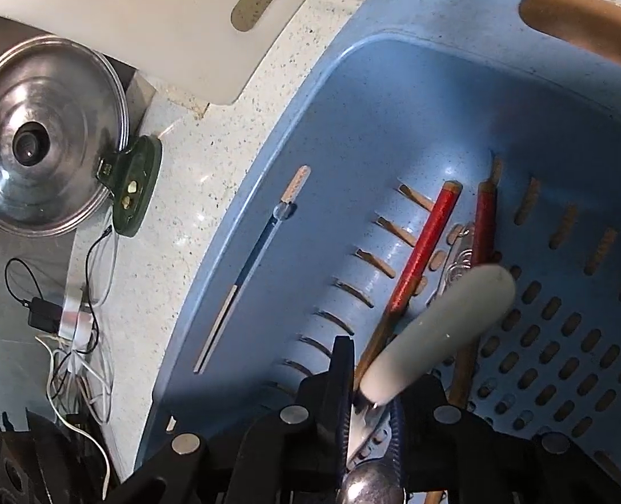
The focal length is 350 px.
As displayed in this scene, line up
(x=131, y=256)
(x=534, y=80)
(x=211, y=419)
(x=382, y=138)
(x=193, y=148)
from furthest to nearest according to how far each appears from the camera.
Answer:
(x=131, y=256) > (x=193, y=148) > (x=211, y=419) > (x=382, y=138) > (x=534, y=80)

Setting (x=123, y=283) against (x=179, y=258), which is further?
(x=123, y=283)

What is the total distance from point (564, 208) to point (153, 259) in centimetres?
36.6

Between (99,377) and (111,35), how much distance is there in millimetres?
477

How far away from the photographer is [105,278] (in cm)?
47.6

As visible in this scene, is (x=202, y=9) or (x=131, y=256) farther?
(x=131, y=256)

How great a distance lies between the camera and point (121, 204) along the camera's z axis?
42.4 cm

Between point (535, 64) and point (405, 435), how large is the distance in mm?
94

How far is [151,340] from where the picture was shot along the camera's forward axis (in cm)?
34.2

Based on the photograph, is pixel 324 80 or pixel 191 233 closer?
pixel 324 80

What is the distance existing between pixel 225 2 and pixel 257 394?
0.962 feet

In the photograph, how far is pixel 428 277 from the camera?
0.14 meters

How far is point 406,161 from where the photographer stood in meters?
0.14

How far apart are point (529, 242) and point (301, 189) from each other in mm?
90

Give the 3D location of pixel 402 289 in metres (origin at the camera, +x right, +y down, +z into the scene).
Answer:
(0.040, 0.016, 0.150)

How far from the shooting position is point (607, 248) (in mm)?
93

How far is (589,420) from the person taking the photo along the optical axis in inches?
3.48

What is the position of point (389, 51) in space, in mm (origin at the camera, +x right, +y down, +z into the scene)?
(22, -62, 94)

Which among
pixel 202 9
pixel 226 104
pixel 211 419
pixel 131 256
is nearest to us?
pixel 211 419

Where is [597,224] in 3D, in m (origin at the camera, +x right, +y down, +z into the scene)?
(0.100, -0.010, 0.094)

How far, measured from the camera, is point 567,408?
96 millimetres

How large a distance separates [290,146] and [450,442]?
3.90 inches

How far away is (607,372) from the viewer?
8.8 centimetres
